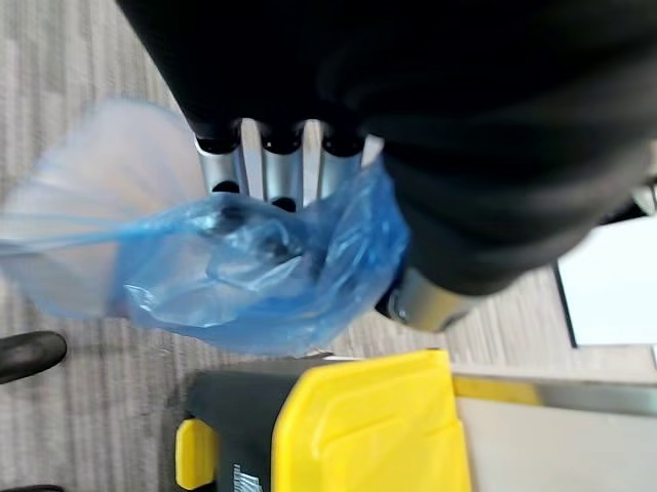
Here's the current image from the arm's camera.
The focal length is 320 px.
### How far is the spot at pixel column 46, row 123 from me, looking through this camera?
544mm from the camera.

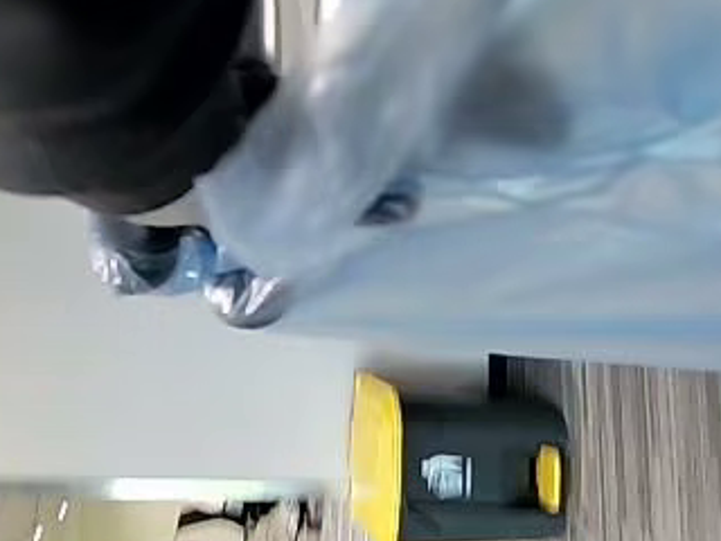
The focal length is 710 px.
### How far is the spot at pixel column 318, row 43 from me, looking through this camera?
91mm from the camera.

